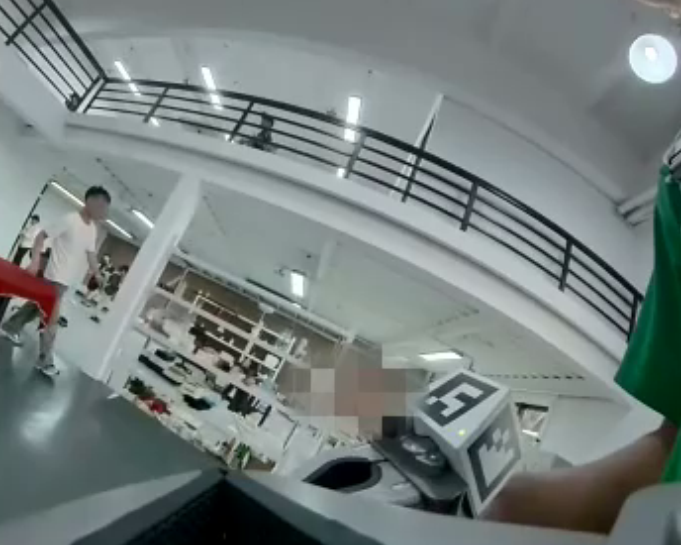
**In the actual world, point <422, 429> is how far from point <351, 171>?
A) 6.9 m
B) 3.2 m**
B

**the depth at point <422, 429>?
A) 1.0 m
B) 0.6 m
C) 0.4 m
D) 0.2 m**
D

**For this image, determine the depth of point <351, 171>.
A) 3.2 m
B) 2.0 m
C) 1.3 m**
A

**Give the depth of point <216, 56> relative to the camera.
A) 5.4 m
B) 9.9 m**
A

